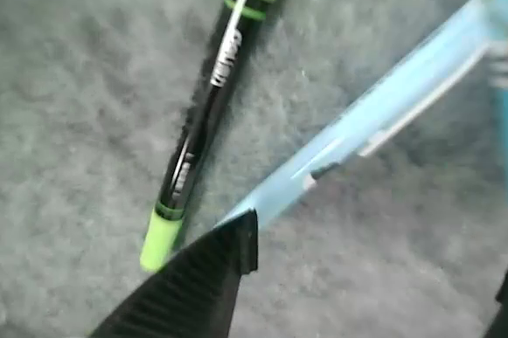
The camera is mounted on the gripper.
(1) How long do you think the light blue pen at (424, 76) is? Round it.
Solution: around 9 centimetres
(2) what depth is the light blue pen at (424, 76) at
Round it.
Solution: around 11 centimetres
